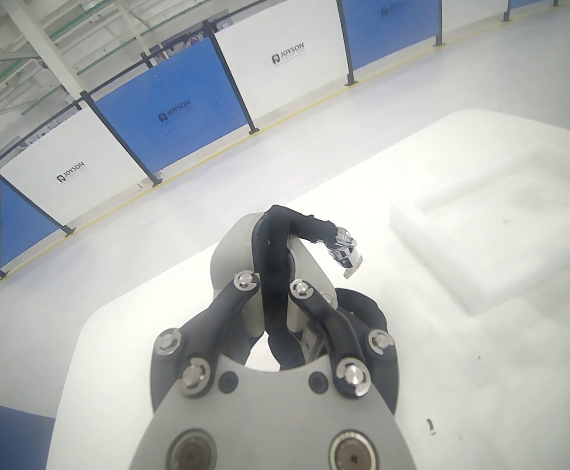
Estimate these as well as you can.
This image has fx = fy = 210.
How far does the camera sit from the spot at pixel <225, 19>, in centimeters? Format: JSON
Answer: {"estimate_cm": 208}
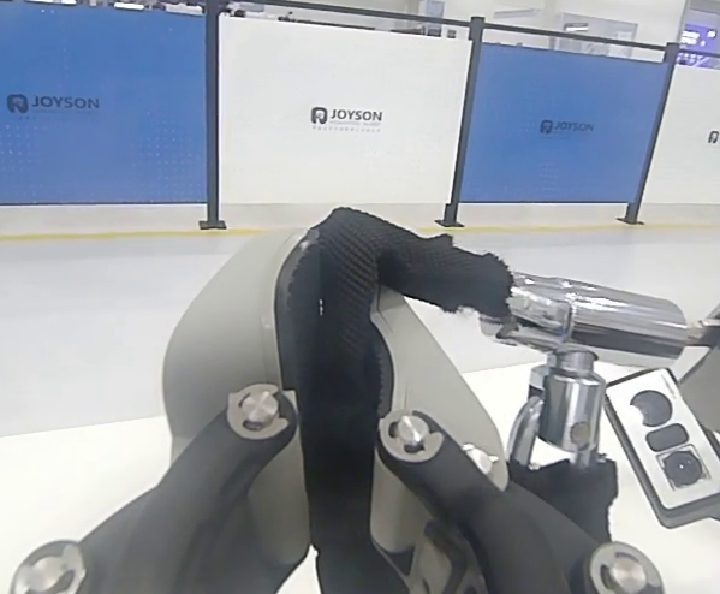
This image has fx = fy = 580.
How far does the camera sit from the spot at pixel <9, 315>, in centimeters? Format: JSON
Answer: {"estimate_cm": 208}
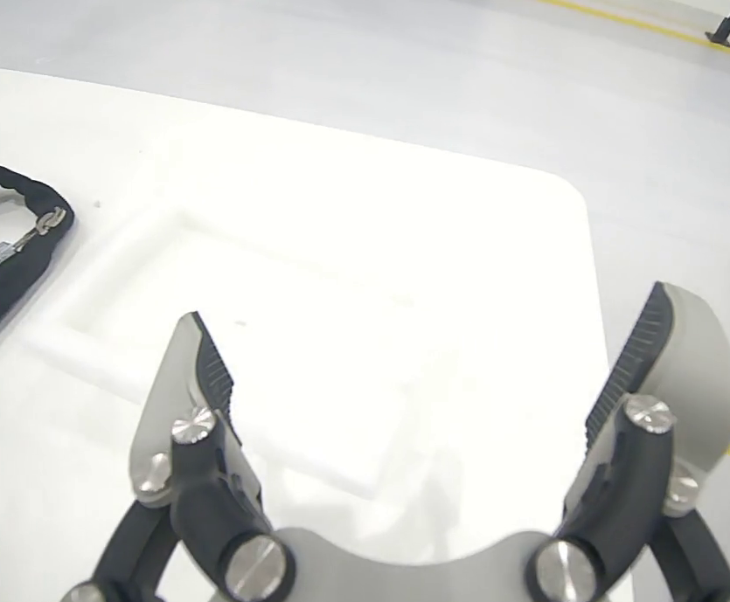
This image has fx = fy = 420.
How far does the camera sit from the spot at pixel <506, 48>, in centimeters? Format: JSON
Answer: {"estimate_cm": 199}
